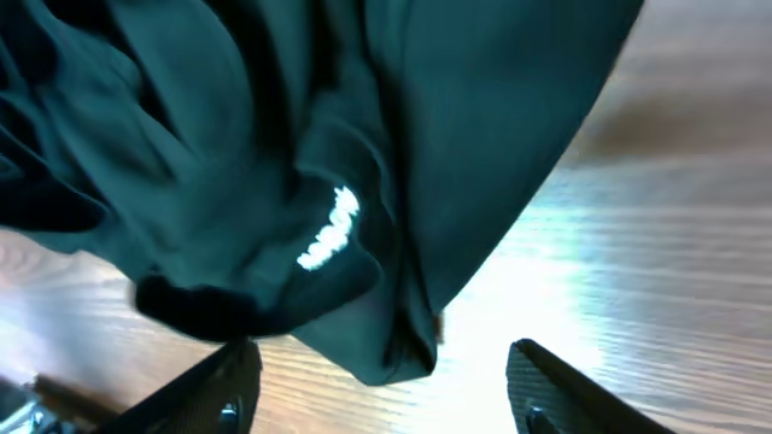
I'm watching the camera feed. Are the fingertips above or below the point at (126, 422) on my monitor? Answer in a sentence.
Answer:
In the picture, the fingertips are above the point at (126, 422).
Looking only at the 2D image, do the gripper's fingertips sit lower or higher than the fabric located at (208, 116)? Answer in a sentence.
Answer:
The gripper's fingertips are lower in the 2D image.
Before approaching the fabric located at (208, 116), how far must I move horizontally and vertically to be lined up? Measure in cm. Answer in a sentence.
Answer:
In the plane at right angles to the fingers, the tool must move to align with the fabric located at (208, 116) by 5.1 cm to the left and 5.0 cm up.
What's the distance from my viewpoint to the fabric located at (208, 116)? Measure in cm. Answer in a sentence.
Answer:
From the lens, the fabric located at (208, 116) is about 11.3 cm away.
